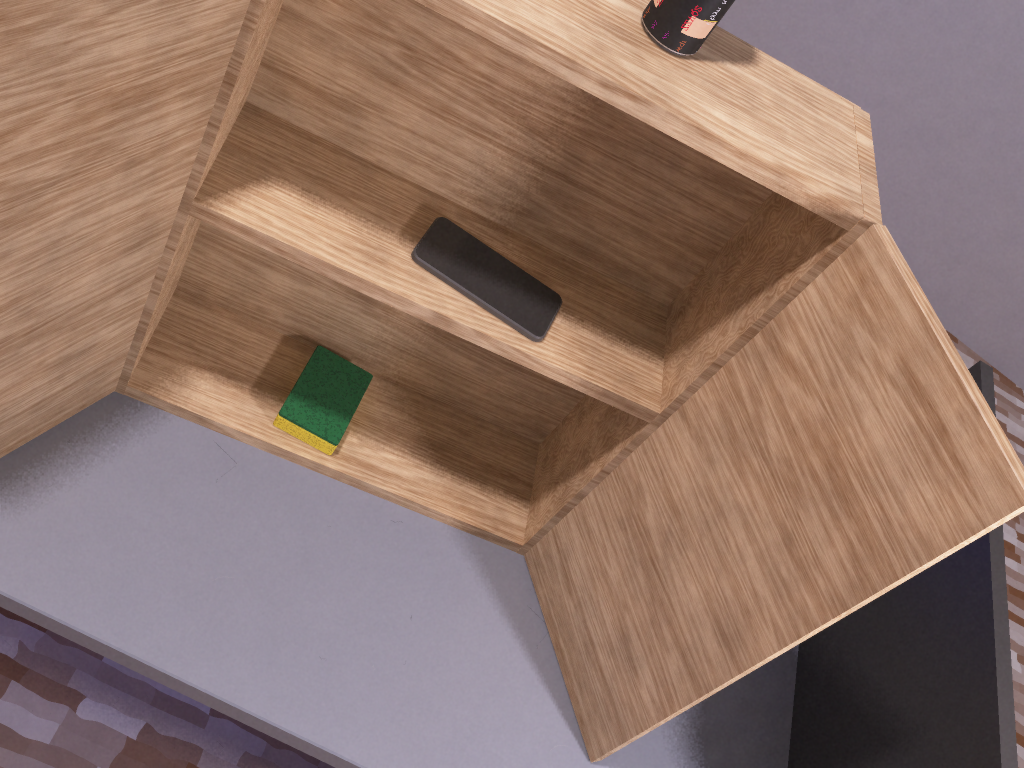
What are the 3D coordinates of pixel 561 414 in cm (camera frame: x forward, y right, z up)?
(132.4, 6.0, -3.7)

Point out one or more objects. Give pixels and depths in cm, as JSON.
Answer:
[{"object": "phone", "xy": [487, 278], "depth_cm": 104.9}]

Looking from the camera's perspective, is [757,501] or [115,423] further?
[115,423]

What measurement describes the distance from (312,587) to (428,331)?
312 millimetres

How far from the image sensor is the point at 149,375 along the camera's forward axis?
117.7 cm

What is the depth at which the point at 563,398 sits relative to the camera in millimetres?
1302

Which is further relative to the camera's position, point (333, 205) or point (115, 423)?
point (115, 423)

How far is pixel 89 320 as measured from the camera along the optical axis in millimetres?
987

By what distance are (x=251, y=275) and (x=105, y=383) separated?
199mm

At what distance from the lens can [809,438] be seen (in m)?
0.91

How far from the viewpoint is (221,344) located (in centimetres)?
124.1

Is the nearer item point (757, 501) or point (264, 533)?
point (757, 501)

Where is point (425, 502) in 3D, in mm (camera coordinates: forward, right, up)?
(1248, -98, -135)

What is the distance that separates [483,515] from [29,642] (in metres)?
1.00

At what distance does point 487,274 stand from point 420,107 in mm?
167

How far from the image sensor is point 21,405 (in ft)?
3.33

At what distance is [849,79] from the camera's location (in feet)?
11.07

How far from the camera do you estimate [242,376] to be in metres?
1.23
